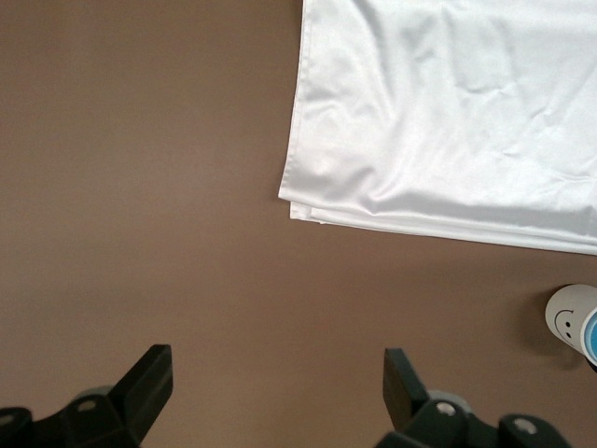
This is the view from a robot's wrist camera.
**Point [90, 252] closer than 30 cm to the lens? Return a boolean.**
false

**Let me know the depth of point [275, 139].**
approximately 0.535 m

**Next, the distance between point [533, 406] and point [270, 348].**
approximately 0.408 m

